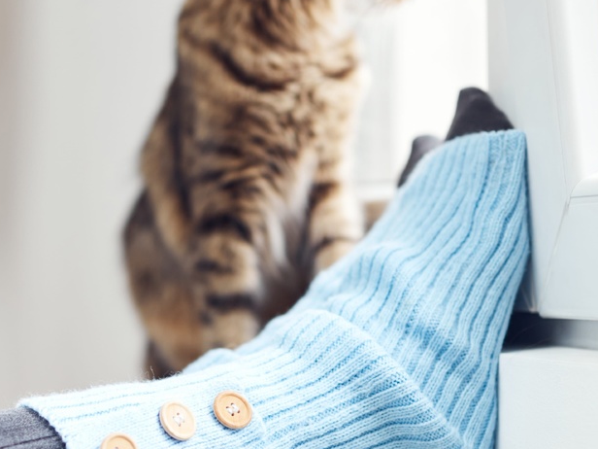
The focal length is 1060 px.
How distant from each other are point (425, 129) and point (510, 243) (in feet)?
1.02

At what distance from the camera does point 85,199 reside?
148 centimetres

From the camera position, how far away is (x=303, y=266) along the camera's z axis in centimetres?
90

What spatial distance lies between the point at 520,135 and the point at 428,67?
283 mm

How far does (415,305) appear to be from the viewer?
578 millimetres

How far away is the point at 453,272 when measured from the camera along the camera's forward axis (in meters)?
0.60

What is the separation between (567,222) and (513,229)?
4 centimetres

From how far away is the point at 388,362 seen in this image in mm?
547

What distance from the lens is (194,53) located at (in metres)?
0.95

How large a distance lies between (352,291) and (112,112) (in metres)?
0.86

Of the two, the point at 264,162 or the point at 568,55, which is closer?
the point at 568,55

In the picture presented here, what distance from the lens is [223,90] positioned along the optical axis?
0.91m

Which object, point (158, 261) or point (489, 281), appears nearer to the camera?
point (489, 281)

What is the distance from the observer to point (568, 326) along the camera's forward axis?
623mm

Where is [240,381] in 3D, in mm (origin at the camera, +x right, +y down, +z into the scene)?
(-29, 78, 522)

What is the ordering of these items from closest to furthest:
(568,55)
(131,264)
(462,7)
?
(568,55) → (462,7) → (131,264)

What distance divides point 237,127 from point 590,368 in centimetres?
44

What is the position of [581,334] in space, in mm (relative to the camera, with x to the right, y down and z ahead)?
(157, 62, 605)

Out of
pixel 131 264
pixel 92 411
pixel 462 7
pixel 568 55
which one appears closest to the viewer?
pixel 92 411

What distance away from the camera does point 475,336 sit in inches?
23.2

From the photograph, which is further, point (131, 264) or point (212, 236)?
point (131, 264)

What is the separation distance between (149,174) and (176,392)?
21.7 inches

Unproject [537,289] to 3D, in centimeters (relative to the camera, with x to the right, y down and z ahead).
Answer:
(14, 4, 63)
